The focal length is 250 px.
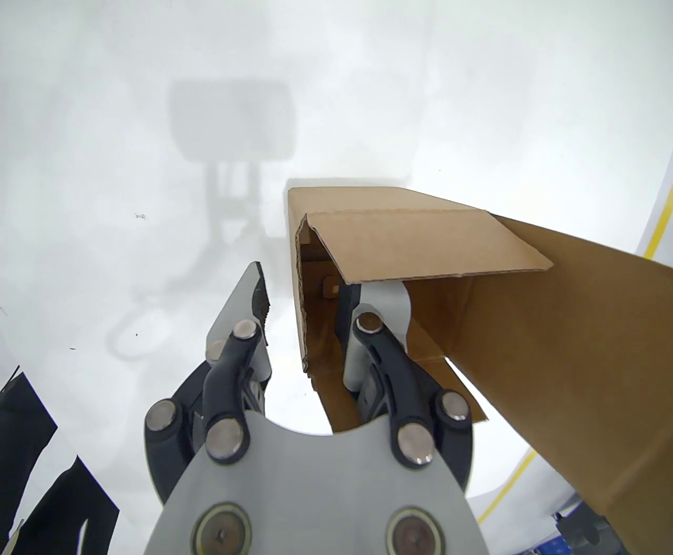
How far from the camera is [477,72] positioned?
15.6 cm

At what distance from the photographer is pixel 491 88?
0.162 meters

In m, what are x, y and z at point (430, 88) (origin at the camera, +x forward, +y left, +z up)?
(0.157, -0.069, 0.121)

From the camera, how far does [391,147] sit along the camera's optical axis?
0.169 m

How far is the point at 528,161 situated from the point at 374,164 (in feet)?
0.427

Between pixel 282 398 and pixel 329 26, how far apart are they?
0.956 feet

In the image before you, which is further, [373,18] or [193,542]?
[373,18]

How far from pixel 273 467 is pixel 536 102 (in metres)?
0.264

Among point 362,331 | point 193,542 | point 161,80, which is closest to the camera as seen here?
point 193,542

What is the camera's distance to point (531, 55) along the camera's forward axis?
155 mm

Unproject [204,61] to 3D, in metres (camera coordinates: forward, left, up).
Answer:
(0.134, 0.067, 0.118)

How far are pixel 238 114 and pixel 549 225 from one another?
269 millimetres

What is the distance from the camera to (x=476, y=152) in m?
0.179

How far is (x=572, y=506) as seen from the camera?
2662 millimetres

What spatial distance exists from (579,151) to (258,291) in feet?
0.913

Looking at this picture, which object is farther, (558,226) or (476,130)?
(558,226)

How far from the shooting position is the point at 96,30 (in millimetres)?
118

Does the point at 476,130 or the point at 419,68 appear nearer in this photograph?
the point at 419,68

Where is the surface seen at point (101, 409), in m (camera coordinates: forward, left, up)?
(0.219, 0.202, -0.125)

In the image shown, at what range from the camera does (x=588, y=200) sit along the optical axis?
20.9 cm

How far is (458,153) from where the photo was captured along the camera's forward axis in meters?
0.178

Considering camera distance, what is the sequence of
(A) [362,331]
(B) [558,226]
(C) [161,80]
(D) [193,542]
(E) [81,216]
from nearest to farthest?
1. (D) [193,542]
2. (A) [362,331]
3. (C) [161,80]
4. (E) [81,216]
5. (B) [558,226]

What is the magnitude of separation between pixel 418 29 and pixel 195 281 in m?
0.223
